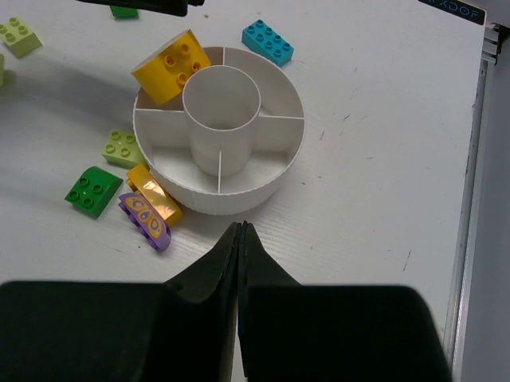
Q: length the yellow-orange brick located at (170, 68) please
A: 2.3 inches
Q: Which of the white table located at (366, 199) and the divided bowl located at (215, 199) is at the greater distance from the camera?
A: the white table
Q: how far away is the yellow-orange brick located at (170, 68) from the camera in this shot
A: 9.7 inches
